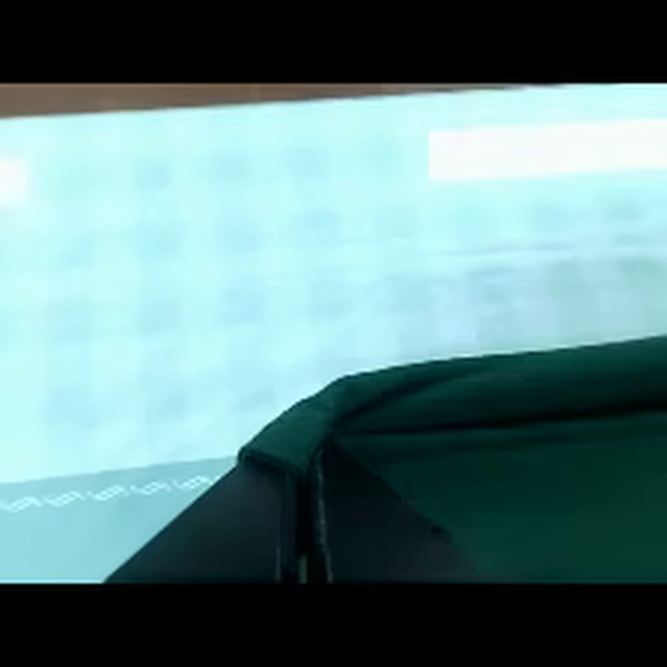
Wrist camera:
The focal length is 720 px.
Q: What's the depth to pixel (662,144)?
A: 76.0 centimeters
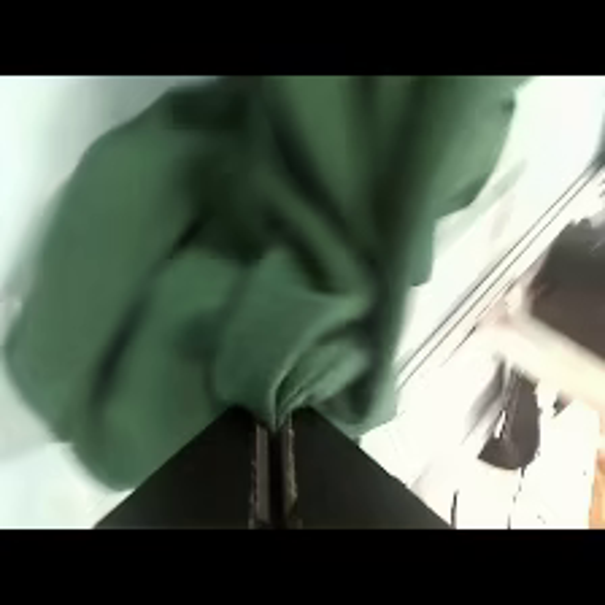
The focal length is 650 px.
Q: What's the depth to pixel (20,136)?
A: 18.4 centimeters
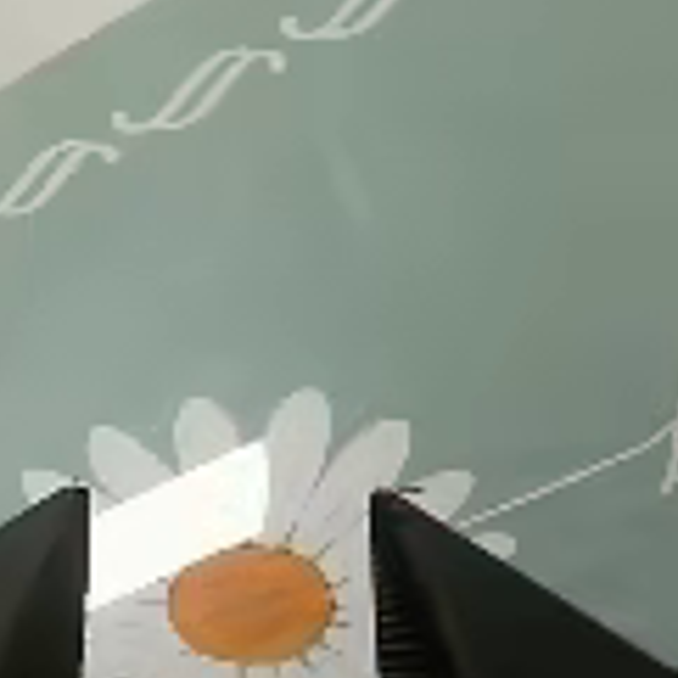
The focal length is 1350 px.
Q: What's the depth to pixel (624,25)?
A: 23.7 centimeters
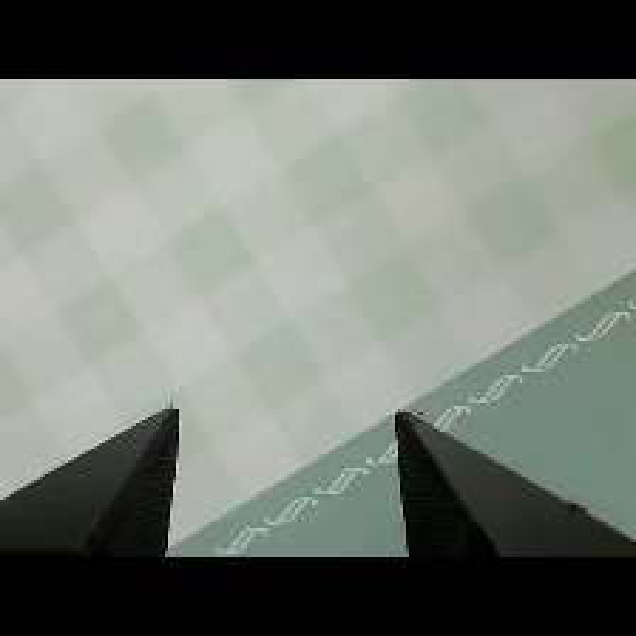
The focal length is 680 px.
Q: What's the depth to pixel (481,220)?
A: 39.3 centimeters
